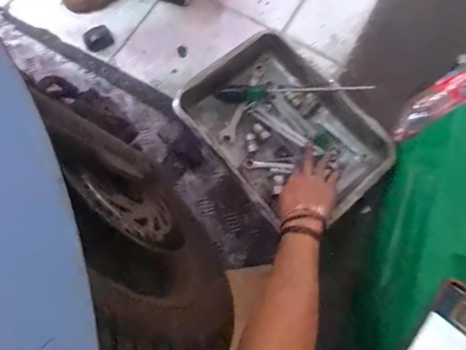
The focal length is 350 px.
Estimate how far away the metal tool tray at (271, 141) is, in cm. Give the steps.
Edge pixels: (222, 56), (352, 206)
Real size ≈ 40.5 cm
Apparent size = sqrt((352 - 222)^2 + (206 - 56)^2) = 198 px
Depth = focal length * real size / apparent size = 350 * 40.5 / 198 = 71.6 cm
